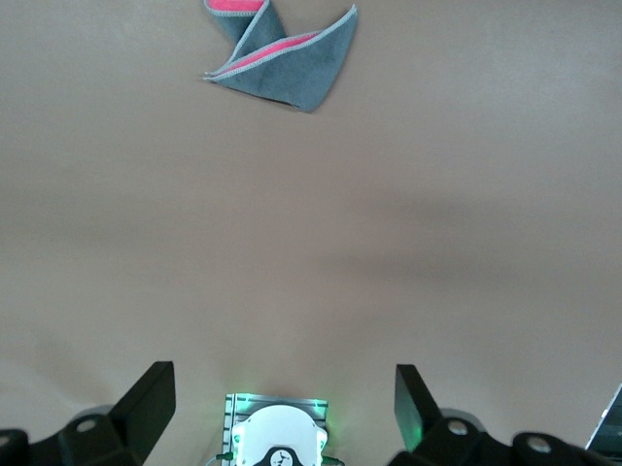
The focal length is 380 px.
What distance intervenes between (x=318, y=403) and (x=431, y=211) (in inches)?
16.62

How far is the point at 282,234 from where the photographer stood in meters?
0.596

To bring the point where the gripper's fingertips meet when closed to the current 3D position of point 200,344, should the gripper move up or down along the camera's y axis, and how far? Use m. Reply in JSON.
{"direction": "down", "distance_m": 0.134}

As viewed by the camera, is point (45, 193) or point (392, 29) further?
point (45, 193)

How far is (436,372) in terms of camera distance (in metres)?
0.704

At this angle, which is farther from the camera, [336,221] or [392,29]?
[336,221]

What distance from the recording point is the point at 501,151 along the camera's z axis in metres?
0.565

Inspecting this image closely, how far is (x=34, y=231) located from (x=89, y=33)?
30.8 cm

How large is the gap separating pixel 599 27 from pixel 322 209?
1.491 feet

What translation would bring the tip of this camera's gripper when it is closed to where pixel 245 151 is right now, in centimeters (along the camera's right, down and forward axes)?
(-8.9, -18.1, 38.6)

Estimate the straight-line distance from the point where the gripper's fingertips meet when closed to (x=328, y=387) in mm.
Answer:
592

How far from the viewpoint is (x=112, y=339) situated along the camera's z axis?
0.652m

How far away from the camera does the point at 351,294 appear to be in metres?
0.639

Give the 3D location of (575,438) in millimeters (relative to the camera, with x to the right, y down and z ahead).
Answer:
(548, 426, 779)

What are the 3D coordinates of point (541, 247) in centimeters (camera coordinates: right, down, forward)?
(38.1, 2.1, 62.3)

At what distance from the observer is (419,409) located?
11.5cm

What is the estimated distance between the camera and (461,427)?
0.335ft

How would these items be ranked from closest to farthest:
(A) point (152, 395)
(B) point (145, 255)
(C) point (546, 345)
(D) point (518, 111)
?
1. (A) point (152, 395)
2. (D) point (518, 111)
3. (B) point (145, 255)
4. (C) point (546, 345)

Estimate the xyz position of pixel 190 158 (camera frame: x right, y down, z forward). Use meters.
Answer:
(-0.181, -0.111, 0.550)

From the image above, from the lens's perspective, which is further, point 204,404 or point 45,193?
point 204,404

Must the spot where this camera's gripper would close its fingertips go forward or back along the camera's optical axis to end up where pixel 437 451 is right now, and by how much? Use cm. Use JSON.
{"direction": "back", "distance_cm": 7.0}

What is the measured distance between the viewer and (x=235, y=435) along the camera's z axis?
2.384 feet

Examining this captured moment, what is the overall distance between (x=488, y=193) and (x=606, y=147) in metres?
0.188

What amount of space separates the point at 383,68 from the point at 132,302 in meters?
0.539

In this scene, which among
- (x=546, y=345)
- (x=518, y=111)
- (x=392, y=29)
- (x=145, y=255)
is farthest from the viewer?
(x=546, y=345)

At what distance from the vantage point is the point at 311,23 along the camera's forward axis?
0.498 meters

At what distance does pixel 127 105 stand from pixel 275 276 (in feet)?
1.092
